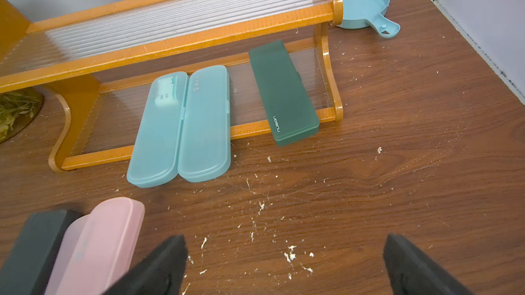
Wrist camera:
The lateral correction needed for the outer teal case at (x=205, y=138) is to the left.
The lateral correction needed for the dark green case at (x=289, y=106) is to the right.
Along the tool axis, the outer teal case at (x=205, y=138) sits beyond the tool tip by 234mm.
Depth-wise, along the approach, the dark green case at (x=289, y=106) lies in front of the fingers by 254mm.
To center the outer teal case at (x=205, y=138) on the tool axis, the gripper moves 113mm left and 82mm down.
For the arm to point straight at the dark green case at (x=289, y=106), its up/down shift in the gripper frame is 39mm down.
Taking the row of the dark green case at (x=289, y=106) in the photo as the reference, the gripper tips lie below it.
